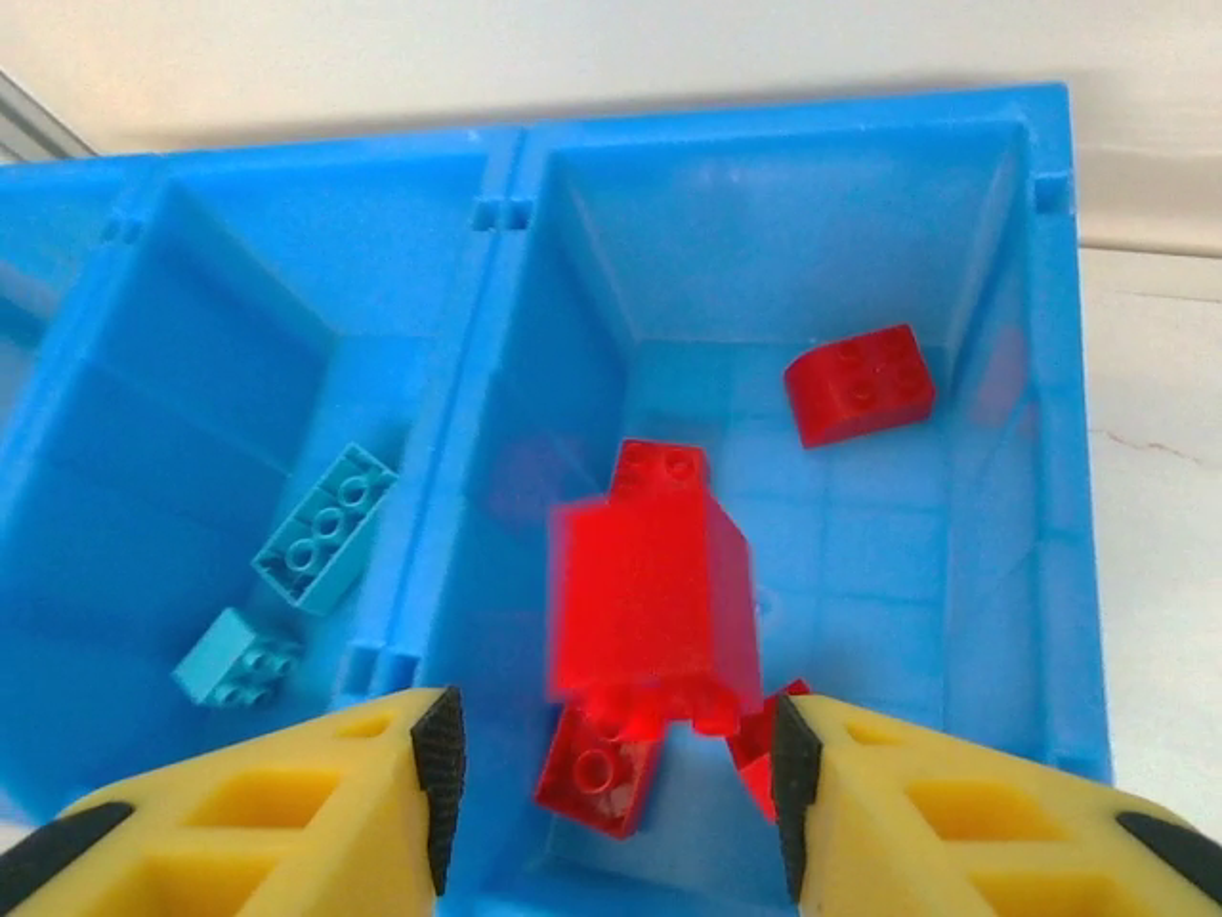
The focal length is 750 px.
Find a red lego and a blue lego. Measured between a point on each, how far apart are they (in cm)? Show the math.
Red lego: at (867, 383), depth ≈ 26.8 cm
Blue lego: at (312, 558), depth ≈ 29.7 cm
Gap across the image ≈ 22.1 cm
Depth gap = 29.7 - 26.8 = 2.9 cm
Straight-line distance = √(gap across the image² + depth gap²) = √(22.1² + 2.9²) = 22.3 cm
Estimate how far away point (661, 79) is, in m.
0.303
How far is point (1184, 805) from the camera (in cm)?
22.0
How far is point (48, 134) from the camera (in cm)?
48.2
